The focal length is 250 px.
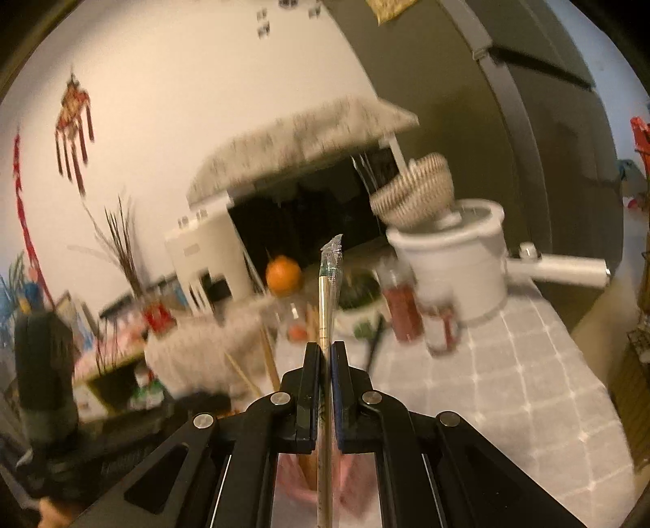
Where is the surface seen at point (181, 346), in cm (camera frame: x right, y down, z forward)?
(-44.4, 18.6, 65.7)

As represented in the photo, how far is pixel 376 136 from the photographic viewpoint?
52.4 centimetres

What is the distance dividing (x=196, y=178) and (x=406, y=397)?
0.60 meters

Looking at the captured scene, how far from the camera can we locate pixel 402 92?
2.028ft

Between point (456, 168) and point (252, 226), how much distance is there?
591mm

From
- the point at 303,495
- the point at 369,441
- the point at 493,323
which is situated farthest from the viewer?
the point at 493,323

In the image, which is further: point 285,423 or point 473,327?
point 473,327

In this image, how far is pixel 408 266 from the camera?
1.317 ft

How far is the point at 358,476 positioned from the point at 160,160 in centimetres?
111.7

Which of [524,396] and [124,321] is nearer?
[524,396]

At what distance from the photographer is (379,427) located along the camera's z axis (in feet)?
0.23

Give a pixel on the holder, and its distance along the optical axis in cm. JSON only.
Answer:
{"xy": [300, 475], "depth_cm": 21.3}

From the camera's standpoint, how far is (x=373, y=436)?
0.219ft

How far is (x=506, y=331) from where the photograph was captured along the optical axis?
1.116ft

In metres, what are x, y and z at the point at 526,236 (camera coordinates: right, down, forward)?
(0.463, -0.113, 0.437)

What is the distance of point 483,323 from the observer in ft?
1.26

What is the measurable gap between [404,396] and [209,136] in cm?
101.1

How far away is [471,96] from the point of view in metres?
0.38
